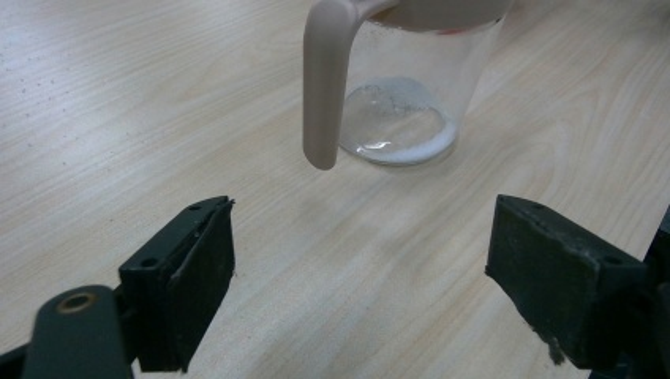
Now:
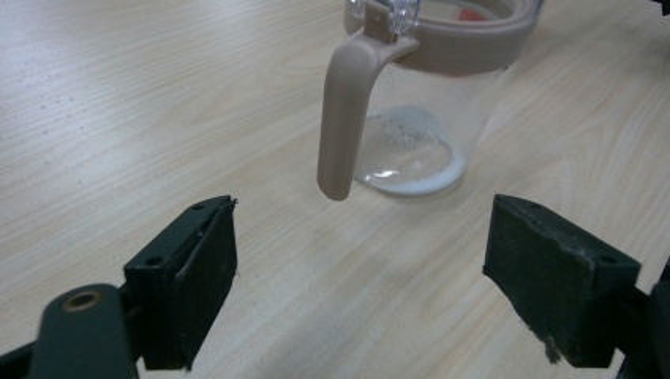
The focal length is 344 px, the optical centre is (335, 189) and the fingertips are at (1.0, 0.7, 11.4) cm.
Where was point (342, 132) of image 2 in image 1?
[324, 96]
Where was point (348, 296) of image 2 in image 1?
[339, 265]
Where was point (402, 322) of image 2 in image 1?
[393, 289]
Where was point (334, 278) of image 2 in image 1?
[324, 248]
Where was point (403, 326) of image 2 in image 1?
[395, 292]
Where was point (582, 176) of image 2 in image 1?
[576, 139]
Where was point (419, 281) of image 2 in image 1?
[411, 248]
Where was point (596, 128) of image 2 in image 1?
[591, 92]
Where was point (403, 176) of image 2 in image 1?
[393, 145]
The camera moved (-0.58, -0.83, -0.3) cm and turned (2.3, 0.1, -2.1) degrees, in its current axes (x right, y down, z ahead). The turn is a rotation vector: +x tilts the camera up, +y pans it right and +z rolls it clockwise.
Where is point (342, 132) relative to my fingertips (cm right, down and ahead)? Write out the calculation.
Same point in image 1: (324, 96)
Lens distortion: small
With the camera's turn undone = (324, 96) rotated by (-2.3, -0.1, 2.1) degrees = (327, 110)
Disparity in y = 110 − 132 = -22 px
Pixels from centre = 110 − 189 = -79 px
Depth = (focal length × move down − pixels from centre × move ahead) / disparity = (344 × (-0.83) − (-79) × (-0.3)) / (-22) = (-285.52 − 23.7) / (-22) = -309.22 / (-22) = 14.1 cm
Right of the camera = (x − centre x) × depth / focal length = (342 − 335) × 14.1 / 344 = 0.3 cm
Down from the camera = (y − centre y) × depth / focal length = (132 − 189) × 14.1 / 344 = -2.3 cm
Offset = (right, down, depth) − fingertips = (0.3, -2.3, 14.1) − (1.0, 0.7, 11.4) = (-0.7, -3.0, 2.7) cm
If I closed now, would that point be between the fingertips? no
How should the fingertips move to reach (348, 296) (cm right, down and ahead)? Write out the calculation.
Same point in image 1: (339, 265)
Lens distortion: small
With the camera's turn undone = (339, 265) rotated by (-2.3, -0.1, 2.1) degrees = (335, 280)
Disparity in y = 280 − 296 = -16 px
Pixels from centre = 280 − 189 = 91 px
Depth = (focal length × move down − pixels from centre × move ahead) / disparity = (344 × (-0.83) − 91 × (-0.3)) / (-16) = (-285.52 − (-27.3)) / (-16) = -258.22 / (-16) = 16.1 cm
Right of the camera = (x − centre x) × depth / focal length = (348 − 335) × 16.1 / 344 = 0.6 cm
Down from the camera = (y − centre y) × depth / focal length = (296 − 189) × 16.1 / 344 = 5.0 cm
Offset = (right, down, depth) − fingertips = (0.6, 5.0, 16.1) − (1.0, 0.7, 11.4) = (-0.4, 4.3, 4.7) cm
If I closed now, would that point be between the fingertips? no
